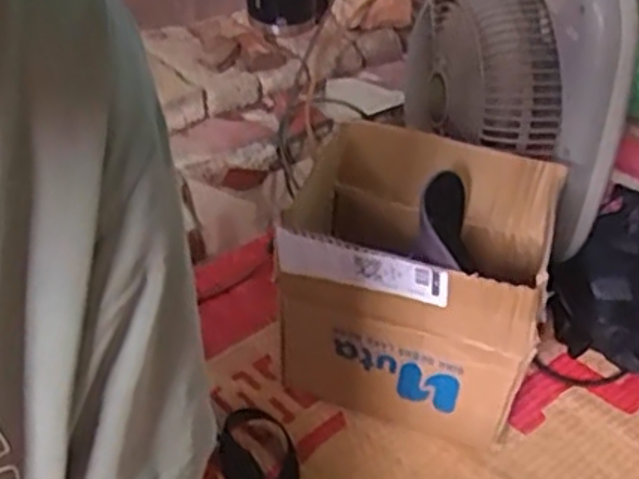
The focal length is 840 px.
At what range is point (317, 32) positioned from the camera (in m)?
1.165

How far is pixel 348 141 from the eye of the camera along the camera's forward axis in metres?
0.875

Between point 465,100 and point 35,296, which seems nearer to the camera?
point 35,296

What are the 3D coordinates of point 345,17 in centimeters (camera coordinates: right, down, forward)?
(3.6, -31.0, 117.7)

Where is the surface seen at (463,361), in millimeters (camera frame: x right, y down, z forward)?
(128, 108, 745)

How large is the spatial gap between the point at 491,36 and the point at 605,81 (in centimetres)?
13.6

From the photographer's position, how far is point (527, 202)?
0.818 m

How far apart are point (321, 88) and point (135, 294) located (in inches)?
32.75

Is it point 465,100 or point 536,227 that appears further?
point 465,100

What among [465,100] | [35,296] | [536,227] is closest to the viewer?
[35,296]

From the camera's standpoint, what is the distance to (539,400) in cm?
87.9

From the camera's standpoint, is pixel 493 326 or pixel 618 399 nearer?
pixel 493 326

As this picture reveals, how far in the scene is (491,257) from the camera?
0.857m

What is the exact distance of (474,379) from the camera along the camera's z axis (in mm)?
754

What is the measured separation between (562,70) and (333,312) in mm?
334

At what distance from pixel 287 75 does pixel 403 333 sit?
0.493m

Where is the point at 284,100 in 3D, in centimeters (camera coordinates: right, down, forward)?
(-4.4, -17.5, 106.6)

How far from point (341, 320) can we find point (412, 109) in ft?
1.269

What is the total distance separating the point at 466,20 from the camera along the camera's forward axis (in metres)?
0.904

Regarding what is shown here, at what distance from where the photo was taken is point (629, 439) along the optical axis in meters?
0.844

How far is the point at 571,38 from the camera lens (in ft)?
2.696

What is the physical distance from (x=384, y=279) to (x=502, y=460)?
0.244 meters

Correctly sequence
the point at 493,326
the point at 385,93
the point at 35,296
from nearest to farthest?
the point at 35,296 → the point at 493,326 → the point at 385,93
